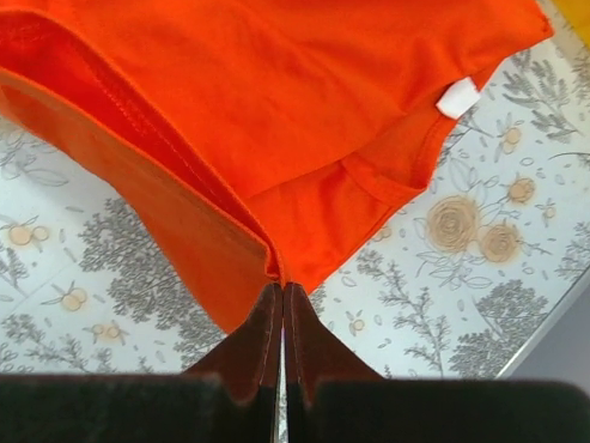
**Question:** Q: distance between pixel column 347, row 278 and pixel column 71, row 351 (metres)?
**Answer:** 0.177 metres

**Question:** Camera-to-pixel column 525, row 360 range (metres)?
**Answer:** 0.356 metres

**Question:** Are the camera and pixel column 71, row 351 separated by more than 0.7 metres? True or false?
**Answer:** false

